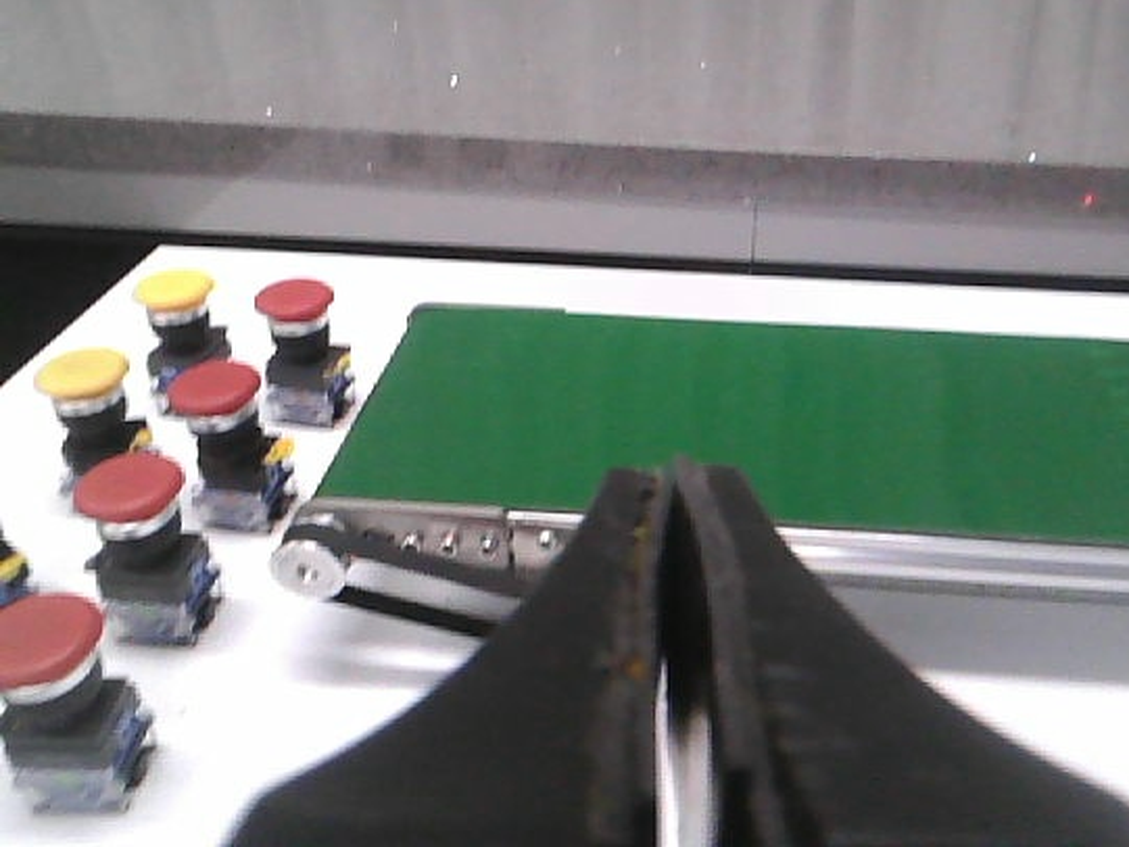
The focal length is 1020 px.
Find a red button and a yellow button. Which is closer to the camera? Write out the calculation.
Red button: pixel (49, 628), depth ≈ 32.5 cm
Yellow button: pixel (80, 372), depth ≈ 44.7 cm
Comparison: 32.5 < 44.7
Closer to the camera: red button
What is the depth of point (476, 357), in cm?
47.5
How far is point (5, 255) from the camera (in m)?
0.730
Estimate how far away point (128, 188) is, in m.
0.700
